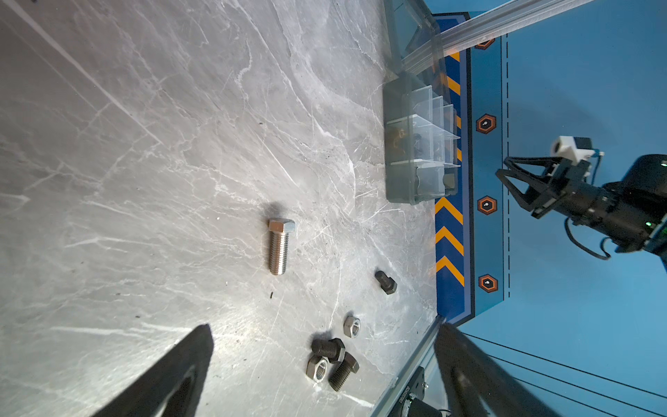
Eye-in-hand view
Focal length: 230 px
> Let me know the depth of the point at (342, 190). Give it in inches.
12.6 in
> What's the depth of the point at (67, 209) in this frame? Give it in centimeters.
13.1 cm
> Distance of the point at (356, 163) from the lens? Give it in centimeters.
34.5 cm
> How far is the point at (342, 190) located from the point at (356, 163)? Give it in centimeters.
5.1 cm
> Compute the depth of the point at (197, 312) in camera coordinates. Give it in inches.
7.2 in
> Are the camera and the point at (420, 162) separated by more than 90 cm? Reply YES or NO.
NO
